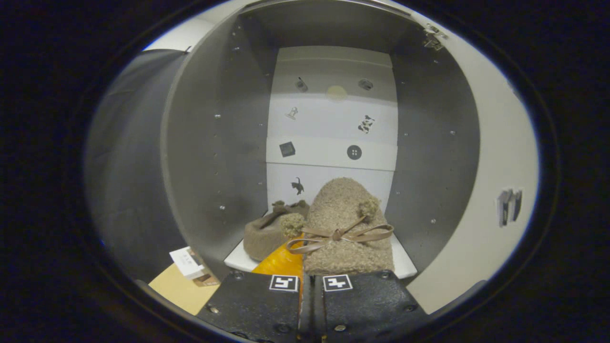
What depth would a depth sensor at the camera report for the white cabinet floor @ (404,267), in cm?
18.2
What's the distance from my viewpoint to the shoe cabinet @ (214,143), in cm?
19.7
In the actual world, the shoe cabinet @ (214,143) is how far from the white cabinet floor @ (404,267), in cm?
40.0
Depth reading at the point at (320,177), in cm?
38.5
